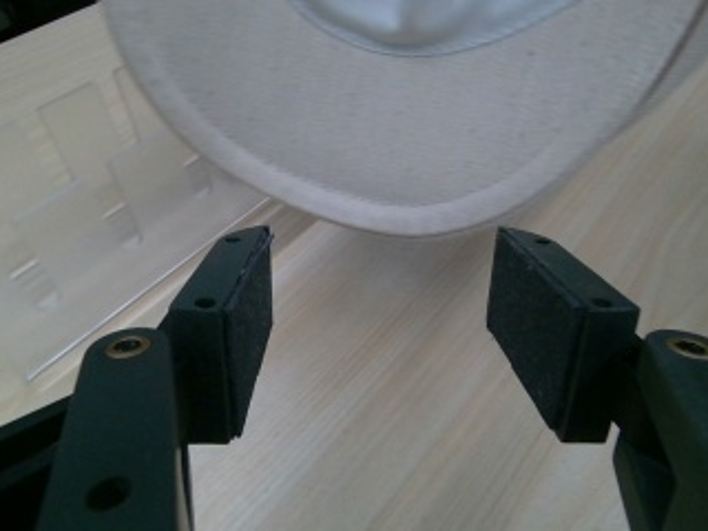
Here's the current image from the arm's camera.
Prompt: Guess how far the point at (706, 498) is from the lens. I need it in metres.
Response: About 0.051 m.

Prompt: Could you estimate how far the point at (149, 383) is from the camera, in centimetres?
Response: About 6.3 cm.

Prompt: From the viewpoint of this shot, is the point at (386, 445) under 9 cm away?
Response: No.

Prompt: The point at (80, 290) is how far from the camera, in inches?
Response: About 7.7 in.

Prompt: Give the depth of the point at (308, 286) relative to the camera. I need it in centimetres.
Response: About 22.4 cm.

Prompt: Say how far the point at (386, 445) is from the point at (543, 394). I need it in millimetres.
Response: About 102 mm.

